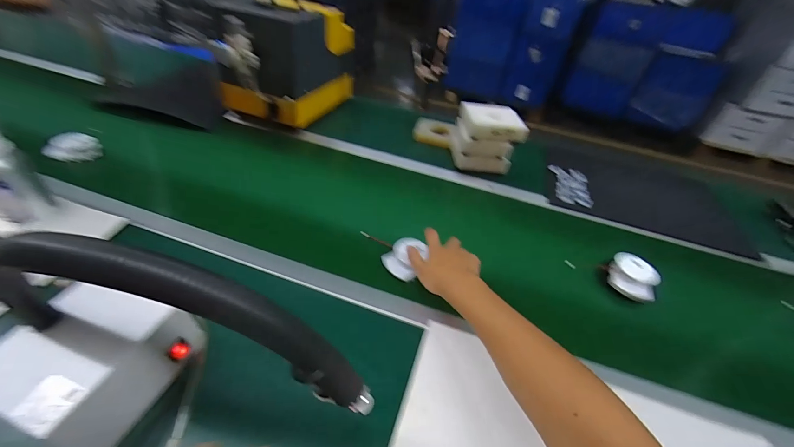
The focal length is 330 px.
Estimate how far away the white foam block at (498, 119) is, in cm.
86.6
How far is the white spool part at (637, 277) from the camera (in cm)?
62.1
